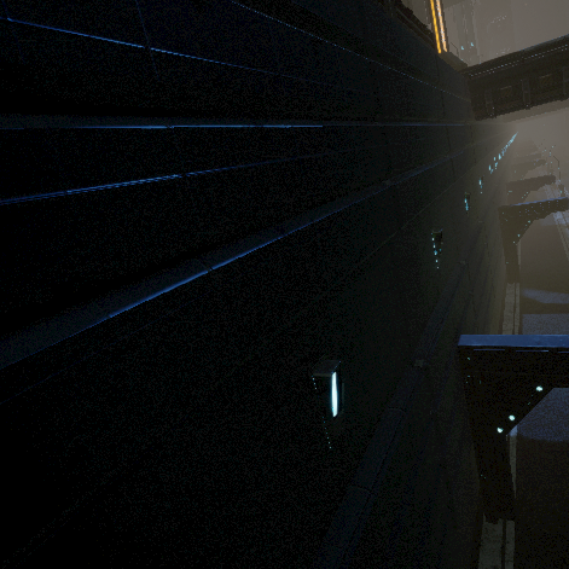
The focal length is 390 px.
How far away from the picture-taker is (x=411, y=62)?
7604 millimetres

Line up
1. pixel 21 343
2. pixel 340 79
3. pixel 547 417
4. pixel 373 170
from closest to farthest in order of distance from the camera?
pixel 21 343 < pixel 340 79 < pixel 373 170 < pixel 547 417

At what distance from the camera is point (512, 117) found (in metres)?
39.3

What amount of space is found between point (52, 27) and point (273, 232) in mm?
1960

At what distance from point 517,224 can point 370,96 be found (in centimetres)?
2186

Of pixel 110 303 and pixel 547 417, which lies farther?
pixel 547 417

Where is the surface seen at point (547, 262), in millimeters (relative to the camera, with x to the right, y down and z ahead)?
(18188, -1554, 26317)

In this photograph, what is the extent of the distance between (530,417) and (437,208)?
858 centimetres

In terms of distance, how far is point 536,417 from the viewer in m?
13.2

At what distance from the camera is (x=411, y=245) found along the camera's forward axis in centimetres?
732

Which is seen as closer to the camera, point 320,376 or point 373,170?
point 320,376

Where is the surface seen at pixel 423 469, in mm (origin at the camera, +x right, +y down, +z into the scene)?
(2149, 2823, 6138)

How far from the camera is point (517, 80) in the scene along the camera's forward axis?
15022 millimetres

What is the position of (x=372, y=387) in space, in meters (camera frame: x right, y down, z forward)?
(1.18, 1.35, 5.23)

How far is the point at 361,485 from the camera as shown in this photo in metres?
4.63

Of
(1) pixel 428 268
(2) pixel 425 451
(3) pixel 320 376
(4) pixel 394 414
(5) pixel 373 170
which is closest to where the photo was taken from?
(3) pixel 320 376

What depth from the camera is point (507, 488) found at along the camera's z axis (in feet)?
32.4

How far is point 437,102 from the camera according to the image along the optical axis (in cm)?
969

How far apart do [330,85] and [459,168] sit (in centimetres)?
915

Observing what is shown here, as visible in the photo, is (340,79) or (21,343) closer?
(21,343)

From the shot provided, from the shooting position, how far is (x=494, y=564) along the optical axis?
927cm

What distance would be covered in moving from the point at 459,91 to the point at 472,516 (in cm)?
1336

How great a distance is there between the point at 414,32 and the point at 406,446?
11.6 metres
